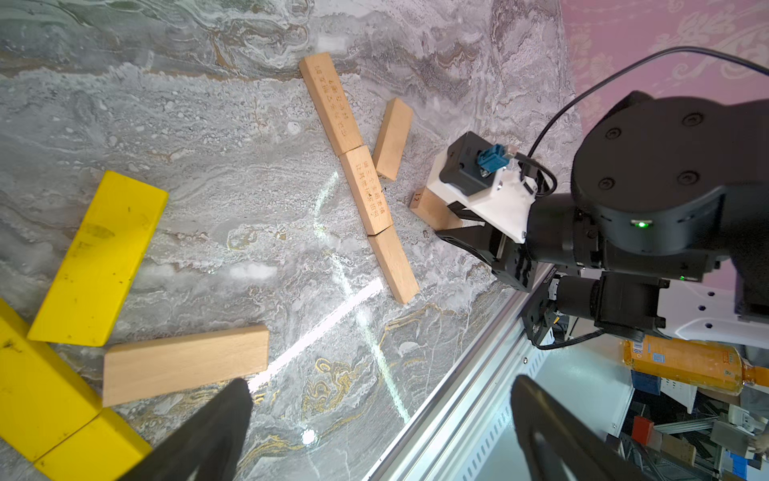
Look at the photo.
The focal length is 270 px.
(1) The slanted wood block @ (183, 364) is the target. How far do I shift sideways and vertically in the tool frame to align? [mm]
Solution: 127 millimetres to the left, then 59 millimetres down.
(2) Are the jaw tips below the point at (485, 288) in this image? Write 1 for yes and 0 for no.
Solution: 1.
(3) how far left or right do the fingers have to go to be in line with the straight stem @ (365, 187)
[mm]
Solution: 14 millimetres to the left.
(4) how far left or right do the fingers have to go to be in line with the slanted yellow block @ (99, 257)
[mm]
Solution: 158 millimetres to the left.
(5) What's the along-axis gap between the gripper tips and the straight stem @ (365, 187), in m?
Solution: ~0.178 metres.
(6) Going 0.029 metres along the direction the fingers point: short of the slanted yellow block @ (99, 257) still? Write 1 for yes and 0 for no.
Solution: 1
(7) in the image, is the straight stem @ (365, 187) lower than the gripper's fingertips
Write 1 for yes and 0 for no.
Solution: 0.
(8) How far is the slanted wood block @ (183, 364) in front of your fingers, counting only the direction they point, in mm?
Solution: ~58 millimetres.
